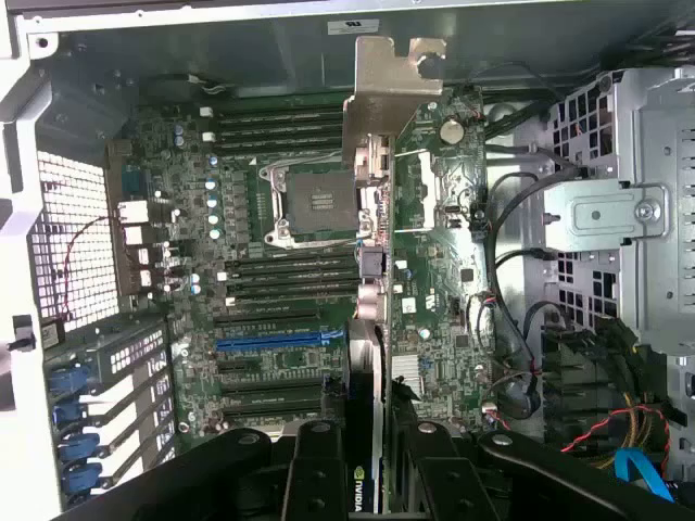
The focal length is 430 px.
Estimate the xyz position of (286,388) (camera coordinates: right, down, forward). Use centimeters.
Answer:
(-5.5, 11.1, 38.6)

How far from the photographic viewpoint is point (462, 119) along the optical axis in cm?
36.3

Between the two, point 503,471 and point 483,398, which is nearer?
point 503,471

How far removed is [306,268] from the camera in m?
0.377

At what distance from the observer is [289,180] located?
36.9cm

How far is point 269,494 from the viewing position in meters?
0.097

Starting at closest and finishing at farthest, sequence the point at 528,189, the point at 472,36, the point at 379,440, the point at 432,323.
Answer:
1. the point at 379,440
2. the point at 472,36
3. the point at 528,189
4. the point at 432,323

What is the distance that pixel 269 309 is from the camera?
0.381 meters

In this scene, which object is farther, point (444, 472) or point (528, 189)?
point (528, 189)

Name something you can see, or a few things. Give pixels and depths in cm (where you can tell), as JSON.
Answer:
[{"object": "metal drive cage", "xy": [618, 217]}, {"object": "gpu", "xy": [375, 271]}, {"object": "processor socket", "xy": [315, 201], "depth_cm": 36.9}, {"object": "blue connector strip", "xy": [276, 340], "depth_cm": 38.3}]

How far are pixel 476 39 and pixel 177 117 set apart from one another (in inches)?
9.88

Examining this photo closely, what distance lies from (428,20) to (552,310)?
0.878 feet

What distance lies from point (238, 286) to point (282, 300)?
0.041 metres

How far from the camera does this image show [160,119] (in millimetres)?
367

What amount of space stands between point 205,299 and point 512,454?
0.331 meters

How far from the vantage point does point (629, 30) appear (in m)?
0.254

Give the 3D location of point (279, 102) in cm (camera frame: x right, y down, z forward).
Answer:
(-5.7, -14.0, 36.5)

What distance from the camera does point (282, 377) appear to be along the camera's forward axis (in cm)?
38.5
